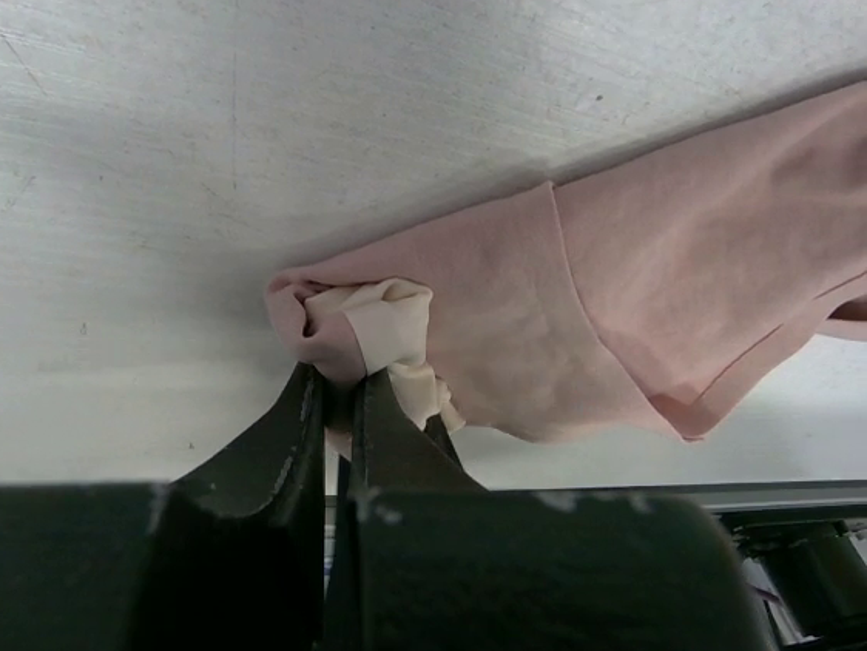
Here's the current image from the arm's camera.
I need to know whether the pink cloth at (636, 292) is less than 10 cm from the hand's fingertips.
yes

